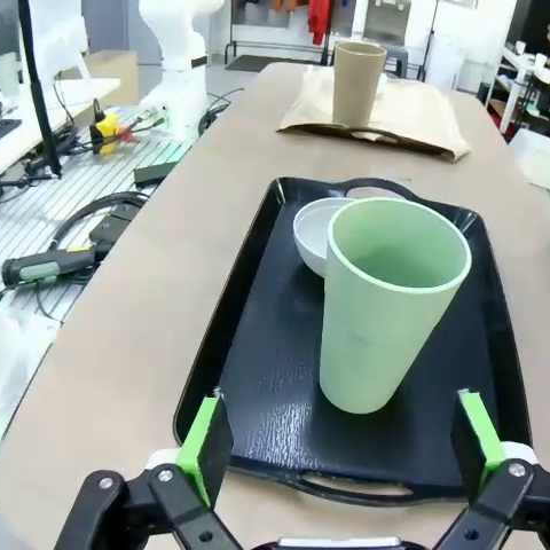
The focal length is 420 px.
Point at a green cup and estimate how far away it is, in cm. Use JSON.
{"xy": [389, 303], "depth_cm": 21.9}
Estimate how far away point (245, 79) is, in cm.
343.7
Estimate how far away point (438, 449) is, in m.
0.318
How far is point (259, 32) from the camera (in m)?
3.812
